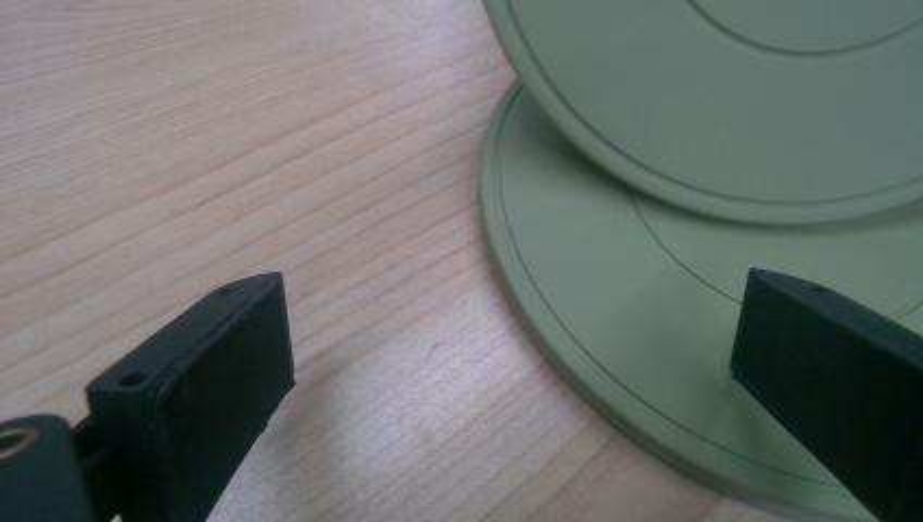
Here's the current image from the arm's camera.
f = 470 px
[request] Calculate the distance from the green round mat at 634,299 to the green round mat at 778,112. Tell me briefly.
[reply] It's about 56 millimetres.
